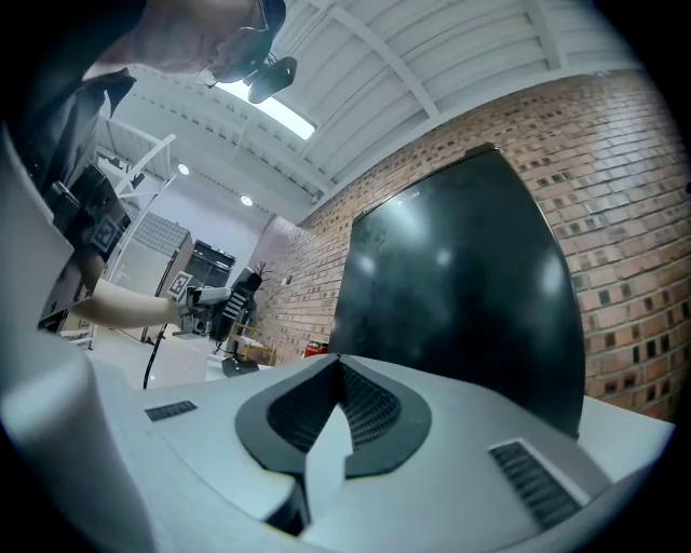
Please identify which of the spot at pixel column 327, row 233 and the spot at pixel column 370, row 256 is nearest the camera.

The spot at pixel column 370, row 256

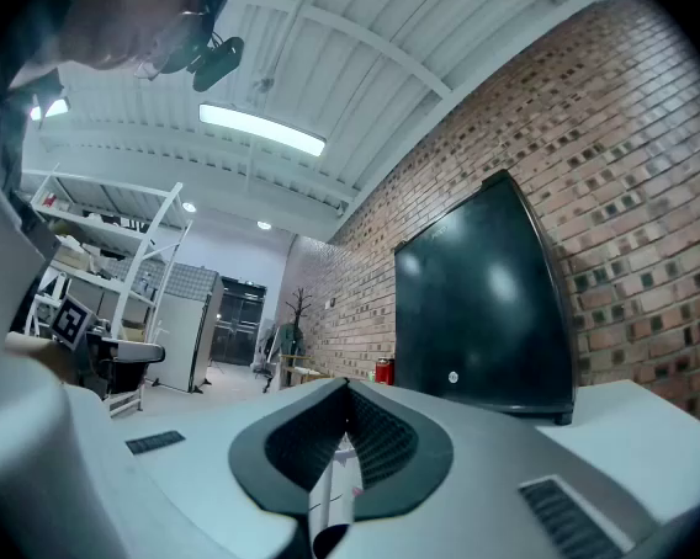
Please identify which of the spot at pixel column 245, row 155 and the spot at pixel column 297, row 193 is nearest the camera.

The spot at pixel column 245, row 155

